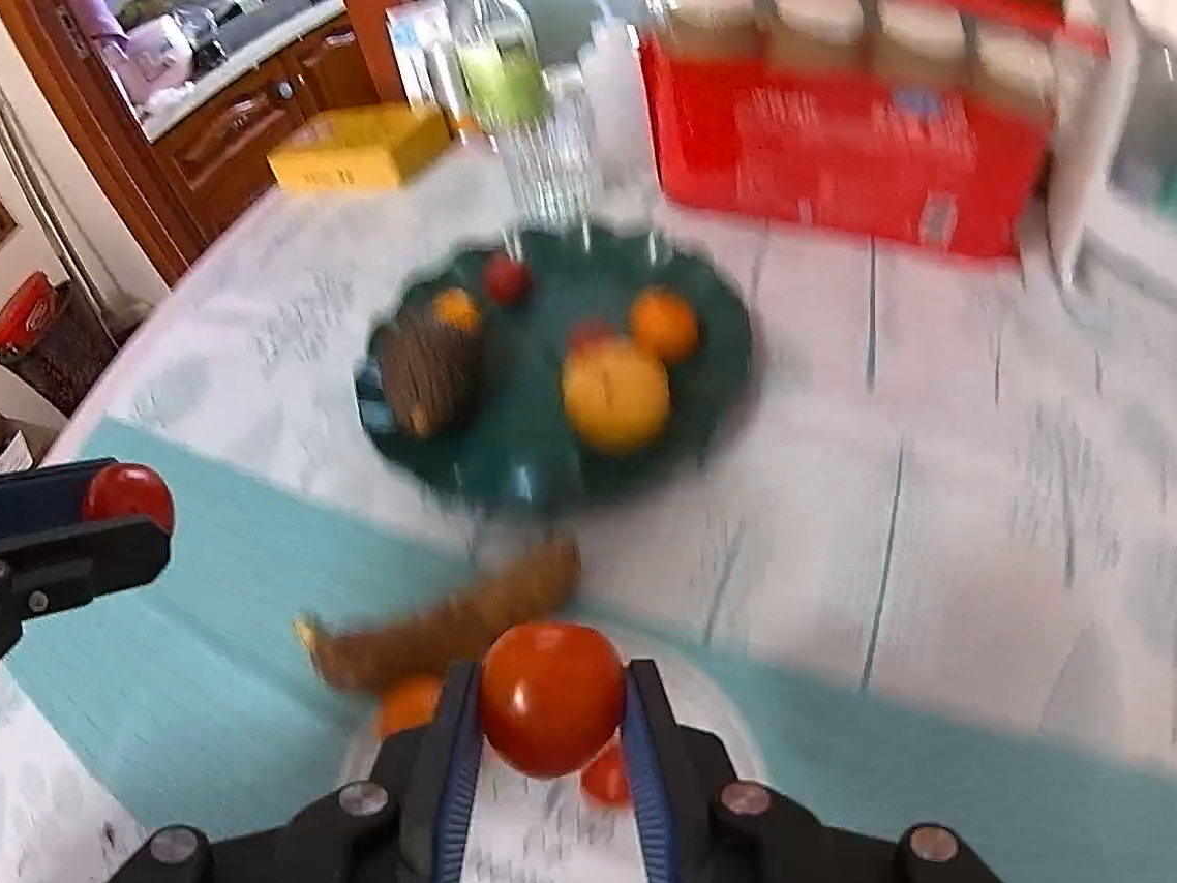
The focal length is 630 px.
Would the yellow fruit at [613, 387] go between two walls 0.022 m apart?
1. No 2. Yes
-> 1.
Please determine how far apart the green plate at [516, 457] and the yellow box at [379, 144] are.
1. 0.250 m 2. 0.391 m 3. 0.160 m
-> 2.
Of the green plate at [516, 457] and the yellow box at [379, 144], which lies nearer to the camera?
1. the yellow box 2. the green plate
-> 2.
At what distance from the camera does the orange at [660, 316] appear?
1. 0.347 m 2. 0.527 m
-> 1.
